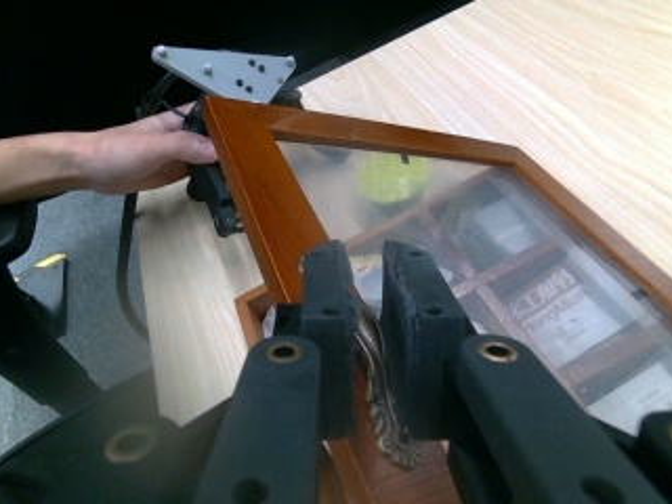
Query: Which one's nearer, the point at (124,343) or the point at (232,229)?
Result: The nearer one is the point at (232,229).
Query: Which one's nearer, the point at (517,255) or the point at (649,194)?
Result: The nearer one is the point at (517,255).
Query: Which one's nearer, the point at (631,303) or the point at (538,215)?
Result: The nearer one is the point at (631,303).
Query: Let me know the depth of the point at (3,435).
Result: I'd estimate 125.9 cm.
Query: If you stretched a string from the point at (124,343) straight to the point at (517,255), how long would it be?
Result: They're about 131.4 cm apart.
